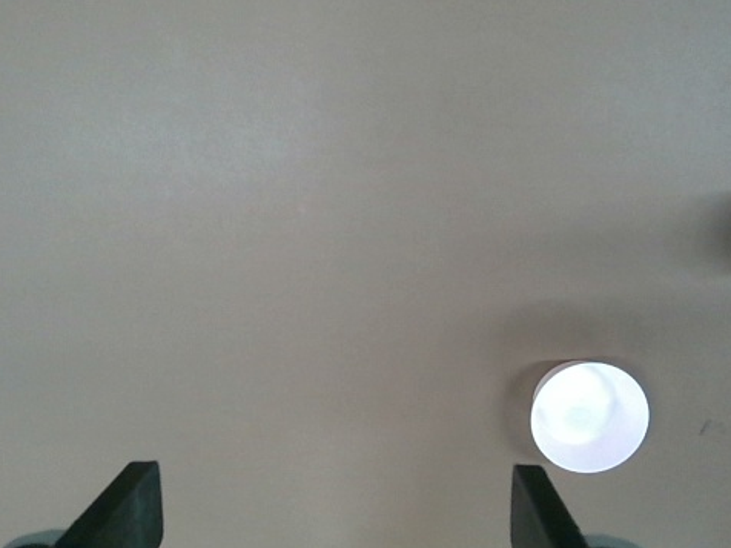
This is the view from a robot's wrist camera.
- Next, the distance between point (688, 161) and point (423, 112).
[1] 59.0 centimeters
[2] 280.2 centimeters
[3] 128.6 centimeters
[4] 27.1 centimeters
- [4] 27.1 centimeters
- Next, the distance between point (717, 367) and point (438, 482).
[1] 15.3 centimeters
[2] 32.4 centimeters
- [2] 32.4 centimeters
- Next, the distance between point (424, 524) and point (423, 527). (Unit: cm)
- 0.4 centimeters.
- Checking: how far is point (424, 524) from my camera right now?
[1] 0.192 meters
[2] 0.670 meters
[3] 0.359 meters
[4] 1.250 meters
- [2] 0.670 meters
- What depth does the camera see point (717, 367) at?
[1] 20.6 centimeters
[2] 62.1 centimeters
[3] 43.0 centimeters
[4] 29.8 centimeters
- [2] 62.1 centimeters
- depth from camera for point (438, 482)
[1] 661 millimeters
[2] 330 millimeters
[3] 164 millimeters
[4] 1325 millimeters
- [1] 661 millimeters
